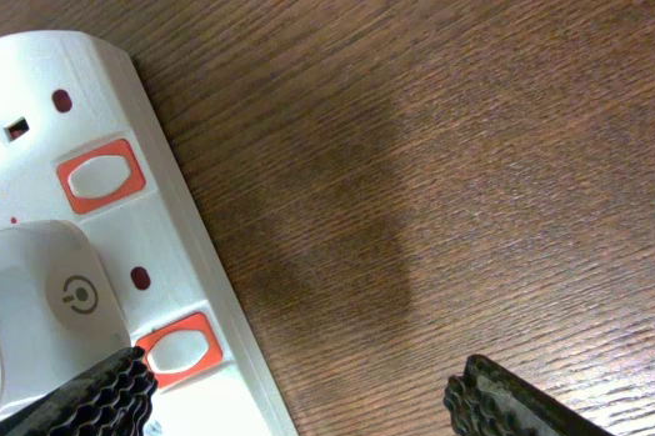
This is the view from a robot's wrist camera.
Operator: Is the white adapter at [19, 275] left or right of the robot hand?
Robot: left
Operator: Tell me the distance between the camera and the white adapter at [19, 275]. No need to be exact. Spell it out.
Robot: nine centimetres
